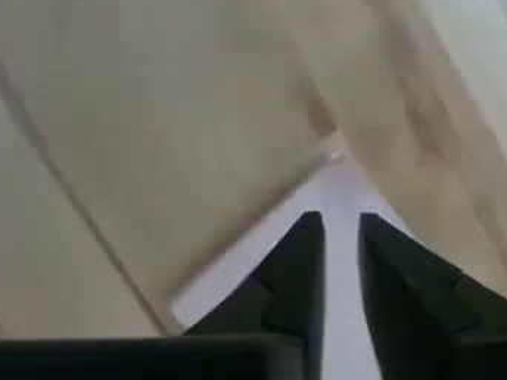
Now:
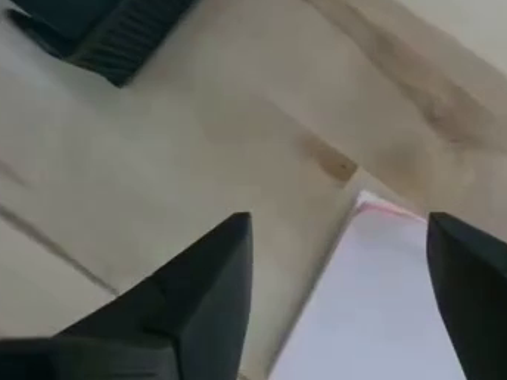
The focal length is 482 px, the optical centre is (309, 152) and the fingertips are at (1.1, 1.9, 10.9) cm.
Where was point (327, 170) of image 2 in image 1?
[311, 121]
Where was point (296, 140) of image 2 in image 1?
[295, 85]
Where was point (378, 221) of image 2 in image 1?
[344, 177]
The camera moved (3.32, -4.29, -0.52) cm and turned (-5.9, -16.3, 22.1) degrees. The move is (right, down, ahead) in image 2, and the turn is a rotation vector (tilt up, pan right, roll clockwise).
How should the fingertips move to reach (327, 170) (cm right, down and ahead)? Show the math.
Same point in image 1: (311, 121)
Lens distortion: small
Without the rotation = (311, 121) rotated by (5.9, 16.3, -22.1) degrees = (427, 44)
Disparity in y = 44 - 170 = -126 px
Pixels from centre = 44 - 152 = -108 px
Depth = (focal length * move down - pixels from centre * move ahead) / disparity = (482 * (-4.29) - (-108) * (-0.52)) / (-126) = (-2067.78 - 56.16) / (-126) = -2123.94 / (-126) = 16.9 cm
Right of the camera = (x - centre x) * depth / focal length = (327 - 309) * 16.9 / 482 = 0.6 cm
Down from the camera = (y - centre y) * depth / focal length = (170 - 152) * 16.9 / 482 = 0.6 cm
Offset = (right, down, depth) - fingertips = (0.6, 0.6, 16.9) - (1.1, 1.9, 10.9) = (-0.5, -1.3, 6.0) cm
Between the fingers? no
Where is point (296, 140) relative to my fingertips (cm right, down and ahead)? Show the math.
Same point in image 1: (295, 85)
Lens distortion: small
Without the rotation = (295, 85) rotated by (5.9, 16.3, -22.1) degrees = (397, 16)
Disparity in y = 16 - 140 = -124 px
Pixels from centre = 16 - 152 = -136 px
Depth = (focal length * move down - pixels from centre * move ahead) / disparity = (482 * (-4.29) - (-136) * (-0.52)) / (-124) = (-2067.78 - 70.72) / (-124) = -2138.5 / (-124) = 17.2 cm
Right of the camera = (x - centre x) * depth / focal length = (296 - 309) * 17.2 / 482 = -0.5 cm
Down from the camera = (y - centre y) * depth / focal length = (140 - 152) * 17.2 / 482 = -0.4 cm
Offset = (right, down, depth) - fingertips = (-0.5, -0.4, 17.2) - (1.1, 1.9, 10.9) = (-1.6, -2.3, 6.3) cm
Between the fingers? no
